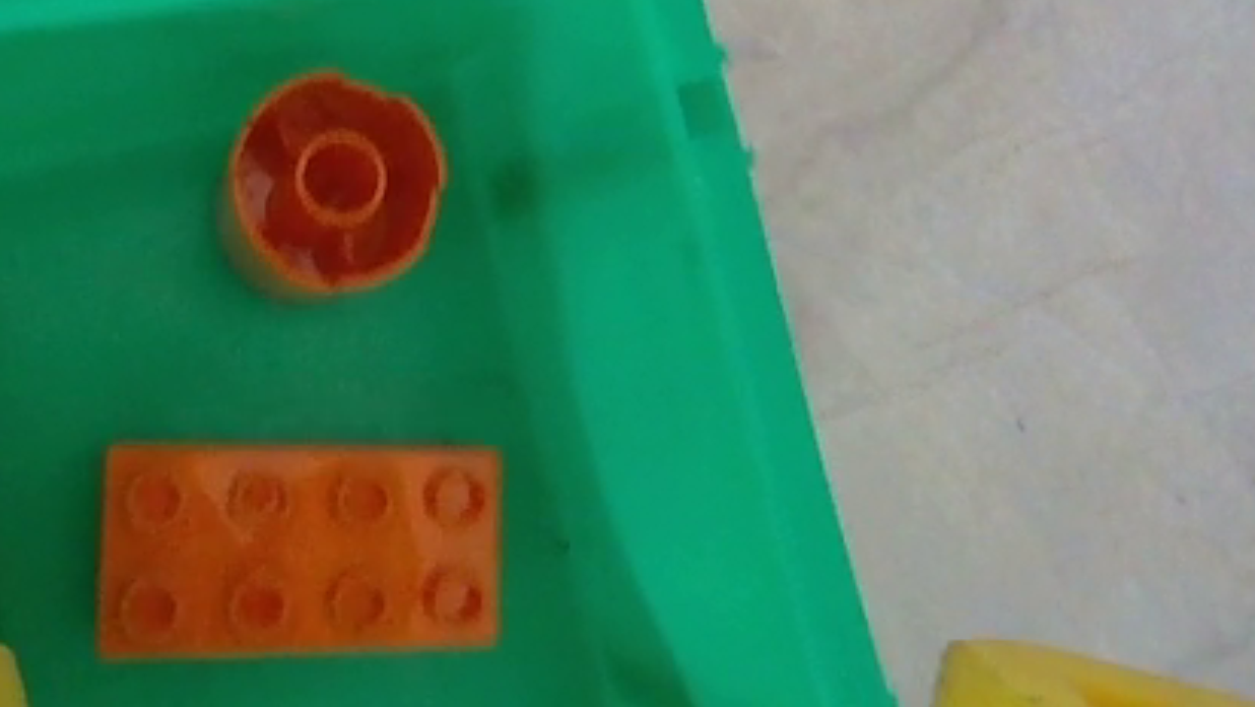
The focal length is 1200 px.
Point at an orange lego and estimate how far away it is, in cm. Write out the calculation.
Location: (236, 553)
Opposite edges: (102, 551), (498, 551)
Apparent size = 498 - 102 = 396 px
Actual size ~ 6.2 cm
Distance from the camera = focal length * actual size / apparent size = 1200 * 6.2 / 396 = 18.8 cm
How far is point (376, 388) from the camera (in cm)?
21.4
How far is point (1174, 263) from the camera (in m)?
0.266
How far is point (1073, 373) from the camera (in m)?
0.256
